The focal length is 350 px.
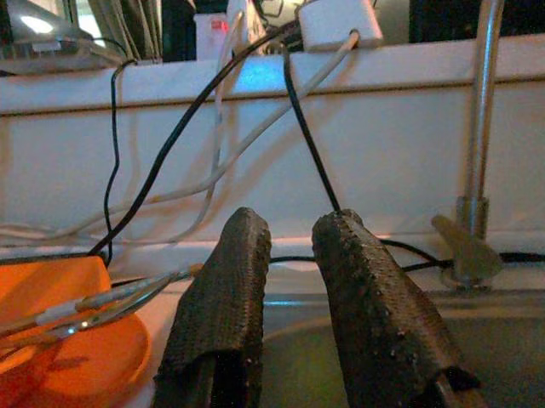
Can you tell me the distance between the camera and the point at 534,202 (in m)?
0.37

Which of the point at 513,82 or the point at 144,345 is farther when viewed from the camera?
the point at 513,82

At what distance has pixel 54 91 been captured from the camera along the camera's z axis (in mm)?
363

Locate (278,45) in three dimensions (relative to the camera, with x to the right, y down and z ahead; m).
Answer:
(0.008, -0.157, 0.358)

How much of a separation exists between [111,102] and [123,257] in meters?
0.18

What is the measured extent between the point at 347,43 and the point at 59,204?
0.36 metres

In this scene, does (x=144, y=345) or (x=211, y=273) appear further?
(x=144, y=345)

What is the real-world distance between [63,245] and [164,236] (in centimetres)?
12.0

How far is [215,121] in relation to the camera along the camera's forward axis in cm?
34.3

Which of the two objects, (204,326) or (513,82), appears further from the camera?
(513,82)

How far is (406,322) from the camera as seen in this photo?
0.06m

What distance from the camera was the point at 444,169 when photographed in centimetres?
35.1

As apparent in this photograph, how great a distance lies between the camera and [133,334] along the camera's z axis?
0.28m

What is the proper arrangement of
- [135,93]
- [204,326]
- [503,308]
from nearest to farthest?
1. [204,326]
2. [503,308]
3. [135,93]

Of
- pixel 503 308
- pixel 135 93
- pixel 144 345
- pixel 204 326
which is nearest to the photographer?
pixel 204 326

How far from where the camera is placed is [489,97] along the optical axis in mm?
301

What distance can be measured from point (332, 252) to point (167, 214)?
1.095 ft

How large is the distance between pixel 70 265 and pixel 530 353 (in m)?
0.41

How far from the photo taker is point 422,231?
0.37 meters

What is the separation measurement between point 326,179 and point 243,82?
4.99 inches

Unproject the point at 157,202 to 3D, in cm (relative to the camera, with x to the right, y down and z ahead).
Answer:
(-12.9, 0.8, 38.9)

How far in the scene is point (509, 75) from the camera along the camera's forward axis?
0.33 metres

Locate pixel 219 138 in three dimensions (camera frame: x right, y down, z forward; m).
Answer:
(-0.052, -0.058, 0.346)
